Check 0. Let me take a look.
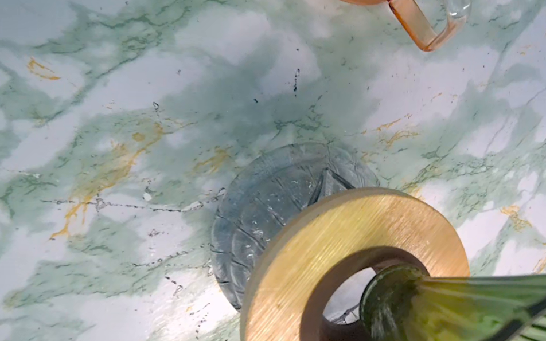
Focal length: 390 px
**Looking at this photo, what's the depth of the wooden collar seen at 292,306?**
139 mm.

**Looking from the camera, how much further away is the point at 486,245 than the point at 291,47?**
52 mm.

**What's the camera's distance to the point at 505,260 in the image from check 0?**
291 mm.

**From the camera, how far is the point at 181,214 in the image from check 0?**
236 mm.

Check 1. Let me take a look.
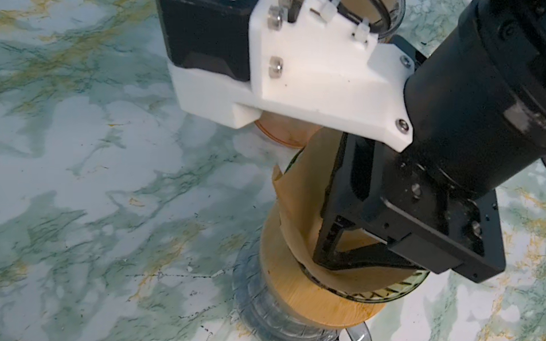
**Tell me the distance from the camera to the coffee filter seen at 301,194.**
196 mm.

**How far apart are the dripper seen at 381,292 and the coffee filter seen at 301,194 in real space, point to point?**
64 mm.

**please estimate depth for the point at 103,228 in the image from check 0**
231 mm.

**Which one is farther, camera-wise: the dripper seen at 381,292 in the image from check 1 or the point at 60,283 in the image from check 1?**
The point at 60,283 in the image from check 1.

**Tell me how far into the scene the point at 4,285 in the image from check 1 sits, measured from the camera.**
319 mm.

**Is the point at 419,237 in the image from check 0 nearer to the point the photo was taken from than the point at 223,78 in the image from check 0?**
Yes.

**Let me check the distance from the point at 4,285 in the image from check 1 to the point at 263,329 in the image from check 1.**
180 mm.

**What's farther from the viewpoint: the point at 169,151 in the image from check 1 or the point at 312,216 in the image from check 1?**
The point at 169,151 in the image from check 1.

